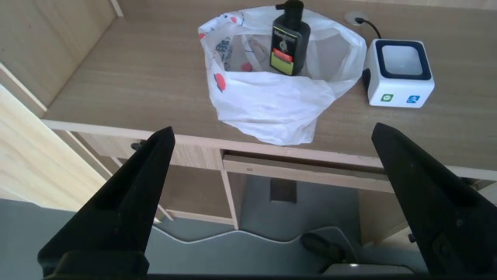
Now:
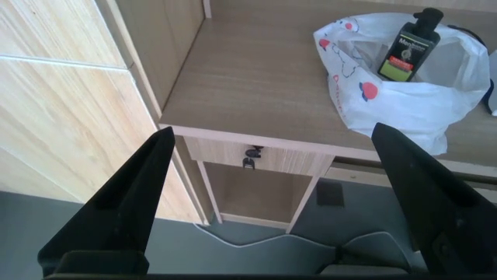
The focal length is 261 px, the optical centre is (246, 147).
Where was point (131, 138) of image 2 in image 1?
[29, 133]
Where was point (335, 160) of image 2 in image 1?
[226, 153]
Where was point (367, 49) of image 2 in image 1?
[265, 42]
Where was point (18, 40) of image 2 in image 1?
out of view
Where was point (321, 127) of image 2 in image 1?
[196, 120]
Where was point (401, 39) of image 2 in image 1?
[275, 31]
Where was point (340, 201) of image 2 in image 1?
[293, 198]
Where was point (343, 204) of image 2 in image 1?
[296, 200]
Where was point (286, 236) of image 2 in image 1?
[236, 232]
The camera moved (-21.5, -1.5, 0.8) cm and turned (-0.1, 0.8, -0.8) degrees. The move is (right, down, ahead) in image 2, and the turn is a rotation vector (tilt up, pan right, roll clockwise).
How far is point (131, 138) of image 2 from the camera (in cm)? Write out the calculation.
Match in image 1: (29, 133)
Lens distortion: small
Without the rotation = (29, 133) rotated by (0.1, -0.8, 0.8) degrees = (23, 129)
Shift in x = 23 - 131 = -108 px
Pixels from centre = 23 - 246 = -223 px
Depth = (focal length * move right - pixels from centre * move ahead) / shift = (261 * (-21.5) - (-223) * 0.8) / (-108) = (-5611.5 - (-178.4)) / (-108) = -5433.1 / (-108) = 50.3 cm
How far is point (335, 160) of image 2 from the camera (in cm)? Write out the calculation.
Match in image 1: (226, 153)
Lens distortion: small
Without the rotation = (226, 153) rotated by (0.1, -0.8, 0.8) degrees = (222, 152)
Shift in x = 222 - 335 = -113 px
Pixels from centre = 222 - 246 = -24 px
Depth = (focal length * move right - pixels from centre * move ahead) / shift = (261 * (-21.5) - (-24) * 0.8) / (-113) = (-5611.5 - (-19.2)) / (-113) = -5592.3 / (-113) = 49.5 cm
